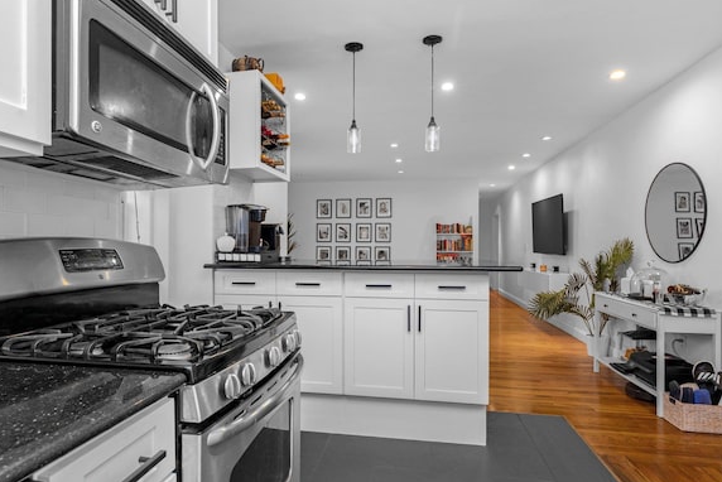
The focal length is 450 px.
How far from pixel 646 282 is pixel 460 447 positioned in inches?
90.5

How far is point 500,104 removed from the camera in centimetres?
436

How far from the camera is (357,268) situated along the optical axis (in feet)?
8.30

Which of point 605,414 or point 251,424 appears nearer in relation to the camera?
point 251,424

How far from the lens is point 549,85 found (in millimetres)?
3843

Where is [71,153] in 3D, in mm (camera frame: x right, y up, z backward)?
(-789, 239, -1190)

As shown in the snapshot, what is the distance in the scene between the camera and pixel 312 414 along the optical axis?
8.83 feet

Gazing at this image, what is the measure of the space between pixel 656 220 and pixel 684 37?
1.52 metres

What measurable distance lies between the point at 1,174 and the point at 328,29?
6.87 ft

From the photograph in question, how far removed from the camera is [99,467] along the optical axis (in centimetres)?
69

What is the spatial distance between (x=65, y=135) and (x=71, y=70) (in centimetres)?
15

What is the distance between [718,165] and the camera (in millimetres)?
3161

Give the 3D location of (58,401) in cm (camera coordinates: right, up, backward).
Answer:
(-51, -27, -74)

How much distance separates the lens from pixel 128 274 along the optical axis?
1.61 metres

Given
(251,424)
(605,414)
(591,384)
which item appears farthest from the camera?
(591,384)

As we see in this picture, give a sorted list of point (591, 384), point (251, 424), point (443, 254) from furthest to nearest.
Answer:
1. point (443, 254)
2. point (591, 384)
3. point (251, 424)

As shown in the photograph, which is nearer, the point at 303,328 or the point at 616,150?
the point at 303,328

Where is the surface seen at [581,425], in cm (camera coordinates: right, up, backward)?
(140, -118, -290)

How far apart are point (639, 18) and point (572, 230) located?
3734 millimetres

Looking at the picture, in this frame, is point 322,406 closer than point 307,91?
Yes

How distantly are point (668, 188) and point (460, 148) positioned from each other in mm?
2936

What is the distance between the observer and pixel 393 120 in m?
4.92

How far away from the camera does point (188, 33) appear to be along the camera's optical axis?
5.02 feet
